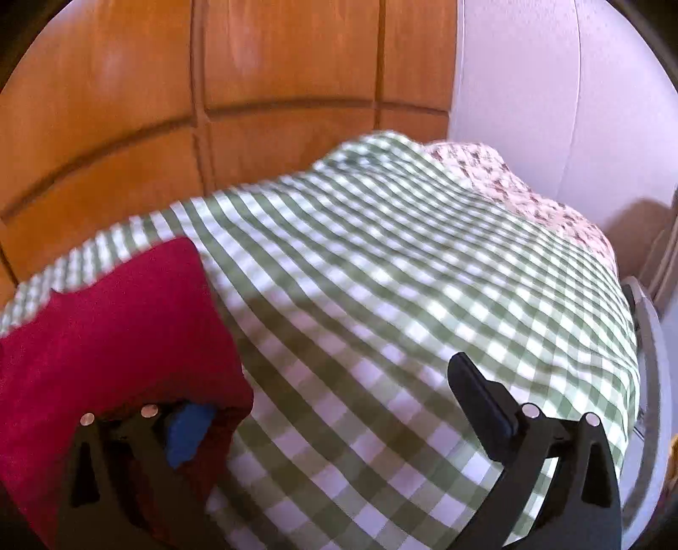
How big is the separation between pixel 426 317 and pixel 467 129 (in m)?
0.772

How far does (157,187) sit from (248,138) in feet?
0.562

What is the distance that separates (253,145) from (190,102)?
0.466 ft

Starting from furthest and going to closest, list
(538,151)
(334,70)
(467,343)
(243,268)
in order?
1. (538,151)
2. (334,70)
3. (243,268)
4. (467,343)

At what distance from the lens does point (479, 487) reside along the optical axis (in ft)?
0.310

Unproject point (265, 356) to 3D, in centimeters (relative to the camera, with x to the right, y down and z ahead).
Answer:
(-4.7, 4.7, 16.1)

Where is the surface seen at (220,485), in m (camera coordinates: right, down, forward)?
(-0.060, 0.103, 0.095)

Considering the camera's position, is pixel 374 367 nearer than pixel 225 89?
Yes

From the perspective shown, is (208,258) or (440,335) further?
(208,258)

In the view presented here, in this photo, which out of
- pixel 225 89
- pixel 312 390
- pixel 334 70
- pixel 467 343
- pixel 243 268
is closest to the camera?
pixel 312 390

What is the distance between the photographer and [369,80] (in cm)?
43.7

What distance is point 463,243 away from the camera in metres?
0.297

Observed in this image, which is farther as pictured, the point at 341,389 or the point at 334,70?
the point at 334,70

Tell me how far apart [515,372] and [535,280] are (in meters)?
0.150

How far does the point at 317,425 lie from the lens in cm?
12.5

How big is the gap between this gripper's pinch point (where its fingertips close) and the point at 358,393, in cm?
3.2

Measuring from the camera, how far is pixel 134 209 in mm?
303

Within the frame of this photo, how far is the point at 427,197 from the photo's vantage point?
0.397m

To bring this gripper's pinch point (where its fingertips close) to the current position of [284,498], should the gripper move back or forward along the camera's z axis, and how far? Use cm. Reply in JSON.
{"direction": "back", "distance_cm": 3.4}

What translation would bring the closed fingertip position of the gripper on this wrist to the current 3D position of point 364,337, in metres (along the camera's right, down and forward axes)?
(0.018, 0.001, 0.053)

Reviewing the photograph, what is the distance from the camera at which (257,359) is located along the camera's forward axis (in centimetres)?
15.9

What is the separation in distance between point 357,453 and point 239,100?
0.469 m

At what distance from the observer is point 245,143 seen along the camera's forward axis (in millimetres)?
379

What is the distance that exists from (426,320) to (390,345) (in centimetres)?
4.1

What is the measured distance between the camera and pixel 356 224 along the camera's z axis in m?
0.315

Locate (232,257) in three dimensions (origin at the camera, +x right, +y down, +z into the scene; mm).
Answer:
(-100, -26, 236)

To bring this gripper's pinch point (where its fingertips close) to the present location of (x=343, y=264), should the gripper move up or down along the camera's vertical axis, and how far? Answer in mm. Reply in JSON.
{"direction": "up", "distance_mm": 56}
